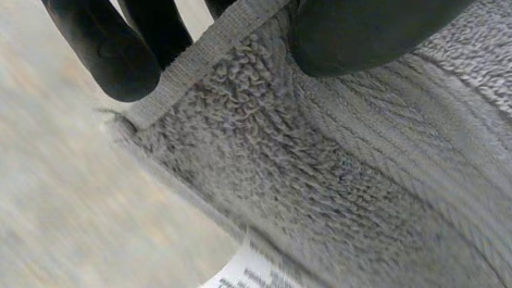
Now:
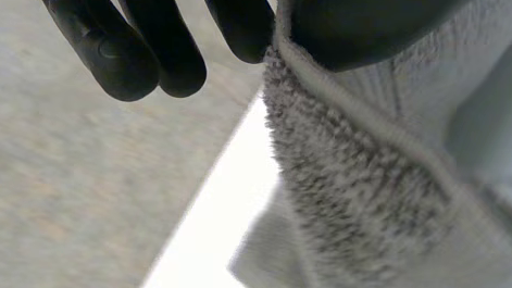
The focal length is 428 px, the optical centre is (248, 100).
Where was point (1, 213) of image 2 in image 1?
[118, 206]
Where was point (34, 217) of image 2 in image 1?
[143, 218]
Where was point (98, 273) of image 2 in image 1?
[183, 284]
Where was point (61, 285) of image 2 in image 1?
[149, 285]
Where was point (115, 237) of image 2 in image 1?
[206, 256]
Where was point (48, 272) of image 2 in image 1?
[142, 270]
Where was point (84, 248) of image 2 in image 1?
[177, 258]
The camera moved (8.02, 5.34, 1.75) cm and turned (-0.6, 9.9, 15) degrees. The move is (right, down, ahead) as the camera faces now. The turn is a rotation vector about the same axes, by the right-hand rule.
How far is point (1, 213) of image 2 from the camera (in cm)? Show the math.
Match in image 1: (118, 206)
Lens distortion: small
Without the rotation = (118, 206) rotated by (0.6, -9.9, -15) degrees = (68, 250)
Disparity in x = 68 - 1 = 67 px
Pixels from centre = 68 - 248 = -180 px
Depth = (focal length × move right - pixels from centre × move ahead) / disparity = (428 × 8.02 - (-180) × 1.75) / 67 = (3432.56 - (-315)) / 67 = 3747.56 / 67 = 55.9 cm
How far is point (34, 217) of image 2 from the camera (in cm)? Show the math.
Match in image 1: (143, 218)
Lens distortion: small
Without the rotation = (143, 218) rotated by (0.6, -9.9, -15) degrees = (98, 254)
Disparity in x = 98 - 34 = 64 px
Pixels from centre = 98 - 248 = -150 px
Depth = (focal length × move right - pixels from centre × move ahead) / disparity = (428 × 8.02 - (-150) × 1.75) / 64 = (3432.56 - (-262.5)) / 64 = 3695.06 / 64 = 57.7 cm
